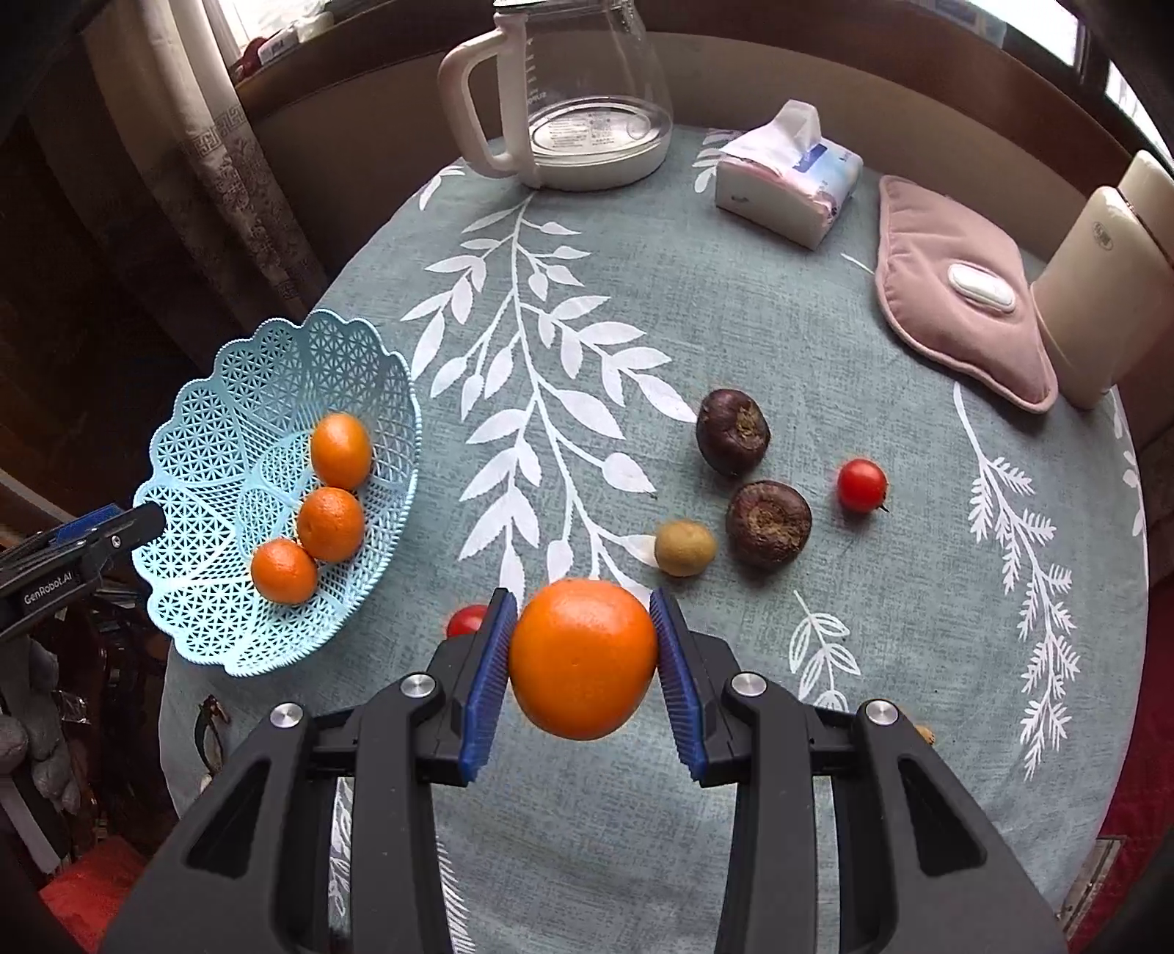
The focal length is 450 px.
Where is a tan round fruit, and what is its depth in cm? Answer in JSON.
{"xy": [687, 548], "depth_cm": 19.4}
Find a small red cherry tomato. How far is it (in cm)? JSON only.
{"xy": [862, 485], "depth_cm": 19.4}
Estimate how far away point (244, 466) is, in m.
0.25
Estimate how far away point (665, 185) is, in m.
0.33
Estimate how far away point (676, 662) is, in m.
0.09
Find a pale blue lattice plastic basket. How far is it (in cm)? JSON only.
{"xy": [230, 481], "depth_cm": 23.9}
